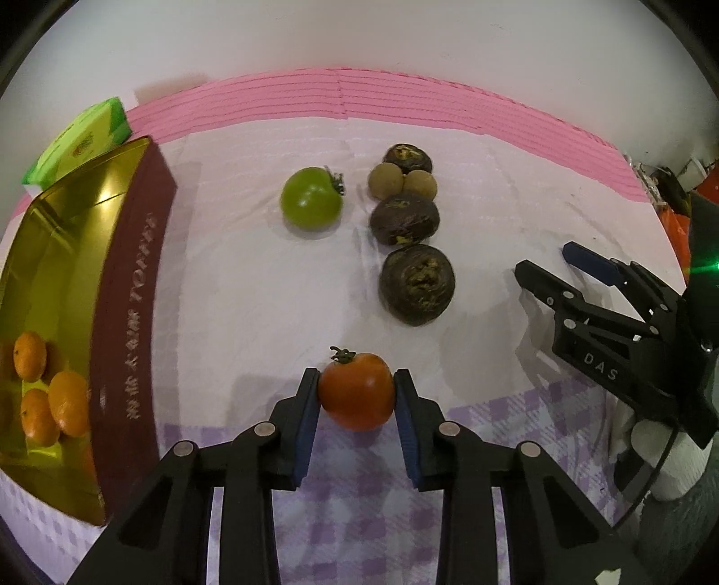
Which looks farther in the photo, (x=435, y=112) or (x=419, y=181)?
(x=435, y=112)

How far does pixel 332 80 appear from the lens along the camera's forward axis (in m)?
0.248

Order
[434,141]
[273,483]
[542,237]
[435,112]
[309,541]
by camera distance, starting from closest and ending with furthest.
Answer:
[273,483] < [309,541] < [542,237] < [434,141] < [435,112]

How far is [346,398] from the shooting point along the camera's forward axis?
101 millimetres

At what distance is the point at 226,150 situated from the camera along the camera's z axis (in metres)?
0.187

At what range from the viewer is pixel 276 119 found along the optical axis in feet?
0.680

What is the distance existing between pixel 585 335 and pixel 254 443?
14.5cm

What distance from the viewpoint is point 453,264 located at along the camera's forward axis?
0.543ft

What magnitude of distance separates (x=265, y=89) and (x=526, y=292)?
0.331m

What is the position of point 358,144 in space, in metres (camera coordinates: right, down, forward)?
(0.001, -0.133, 0.201)

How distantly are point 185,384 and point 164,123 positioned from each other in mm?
291

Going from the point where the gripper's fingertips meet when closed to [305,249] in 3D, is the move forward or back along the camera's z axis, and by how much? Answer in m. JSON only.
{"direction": "forward", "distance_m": 0.028}

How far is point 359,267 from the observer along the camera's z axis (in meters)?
0.157

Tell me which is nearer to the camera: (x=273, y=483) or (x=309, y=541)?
(x=273, y=483)

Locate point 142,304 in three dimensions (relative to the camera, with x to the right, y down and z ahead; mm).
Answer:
(-121, -1, 122)

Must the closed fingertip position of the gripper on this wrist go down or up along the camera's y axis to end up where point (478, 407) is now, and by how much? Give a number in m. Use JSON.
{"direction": "down", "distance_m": 0.021}

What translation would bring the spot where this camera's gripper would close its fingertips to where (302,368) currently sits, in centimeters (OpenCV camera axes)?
(-2.7, -0.4, 0.2)

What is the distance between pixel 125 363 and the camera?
9.8cm

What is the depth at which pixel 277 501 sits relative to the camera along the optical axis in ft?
0.346

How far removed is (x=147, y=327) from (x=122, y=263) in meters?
0.040

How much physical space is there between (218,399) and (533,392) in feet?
0.586

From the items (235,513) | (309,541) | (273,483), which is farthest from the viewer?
(309,541)

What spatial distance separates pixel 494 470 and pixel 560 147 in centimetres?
42.7

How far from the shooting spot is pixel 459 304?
156 mm

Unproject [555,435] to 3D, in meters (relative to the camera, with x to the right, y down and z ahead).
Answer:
(0.127, 0.083, 0.130)

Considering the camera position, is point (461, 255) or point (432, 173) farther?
point (432, 173)

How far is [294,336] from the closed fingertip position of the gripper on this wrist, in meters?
0.038
